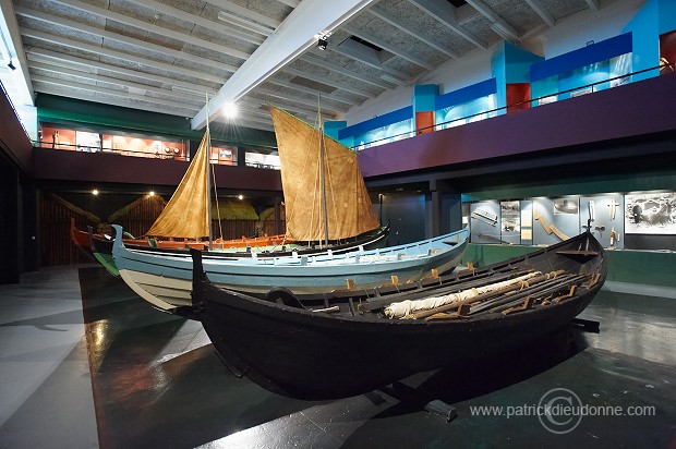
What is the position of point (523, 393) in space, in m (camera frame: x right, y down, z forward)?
(1.75, 1.59, 2.88)

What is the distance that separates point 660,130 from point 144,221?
17912mm

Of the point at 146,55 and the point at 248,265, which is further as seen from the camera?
the point at 146,55

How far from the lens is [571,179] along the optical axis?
335 inches

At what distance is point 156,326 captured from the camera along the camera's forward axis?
16.4 ft

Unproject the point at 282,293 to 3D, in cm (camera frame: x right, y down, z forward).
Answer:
(-40, 50, 221)

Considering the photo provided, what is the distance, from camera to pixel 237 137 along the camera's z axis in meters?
18.5

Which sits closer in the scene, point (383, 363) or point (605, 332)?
point (383, 363)

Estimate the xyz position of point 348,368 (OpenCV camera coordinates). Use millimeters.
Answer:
(73, 1015, 2150)

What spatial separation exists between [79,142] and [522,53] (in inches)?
760

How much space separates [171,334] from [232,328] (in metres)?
3.32

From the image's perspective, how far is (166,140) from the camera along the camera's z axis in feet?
55.1

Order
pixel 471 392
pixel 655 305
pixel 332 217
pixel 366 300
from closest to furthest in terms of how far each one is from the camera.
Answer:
1. pixel 471 392
2. pixel 366 300
3. pixel 655 305
4. pixel 332 217

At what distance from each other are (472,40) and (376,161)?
17.7 ft

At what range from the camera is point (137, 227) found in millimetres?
14617

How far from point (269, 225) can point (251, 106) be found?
21.9 feet

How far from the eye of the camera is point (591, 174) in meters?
8.16

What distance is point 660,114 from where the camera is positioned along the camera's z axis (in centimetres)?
583

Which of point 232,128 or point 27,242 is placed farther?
point 232,128

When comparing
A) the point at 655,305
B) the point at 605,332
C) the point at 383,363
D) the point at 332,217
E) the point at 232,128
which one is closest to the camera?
the point at 383,363

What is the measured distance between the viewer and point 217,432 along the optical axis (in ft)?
7.77

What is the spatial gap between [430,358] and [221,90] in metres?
13.1

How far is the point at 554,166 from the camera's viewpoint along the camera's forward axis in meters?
7.71
